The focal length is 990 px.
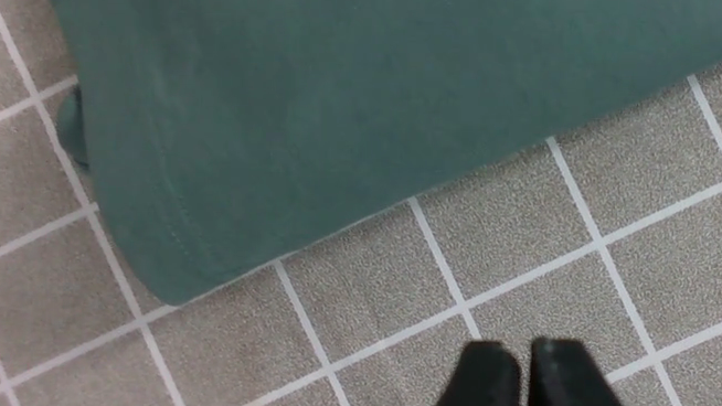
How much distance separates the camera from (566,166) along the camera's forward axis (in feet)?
0.996

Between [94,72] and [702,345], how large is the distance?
20.7cm

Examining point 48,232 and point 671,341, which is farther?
point 48,232

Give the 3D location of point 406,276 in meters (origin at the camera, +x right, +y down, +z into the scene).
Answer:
(0.014, 0.023, 0.314)

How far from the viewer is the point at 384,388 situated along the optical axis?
317mm

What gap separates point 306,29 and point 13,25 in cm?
9.4

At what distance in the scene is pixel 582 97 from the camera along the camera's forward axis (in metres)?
0.301

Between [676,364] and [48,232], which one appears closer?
[676,364]

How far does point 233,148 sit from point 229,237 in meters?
0.028

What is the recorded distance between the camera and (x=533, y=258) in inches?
12.07

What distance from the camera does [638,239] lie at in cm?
30.0

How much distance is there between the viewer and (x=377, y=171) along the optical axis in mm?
314

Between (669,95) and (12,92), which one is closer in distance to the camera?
(669,95)

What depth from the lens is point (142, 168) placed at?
32.3 cm

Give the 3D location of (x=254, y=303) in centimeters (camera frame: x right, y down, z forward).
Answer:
(-3.3, 3.2, 32.3)

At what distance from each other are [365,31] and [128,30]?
2.93 inches

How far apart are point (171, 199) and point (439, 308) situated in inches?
3.55

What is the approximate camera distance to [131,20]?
324 mm

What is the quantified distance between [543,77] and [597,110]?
20 millimetres

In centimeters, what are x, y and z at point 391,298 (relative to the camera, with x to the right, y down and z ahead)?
(1.0, 3.0, 31.5)

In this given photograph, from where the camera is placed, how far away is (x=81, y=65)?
1.071ft
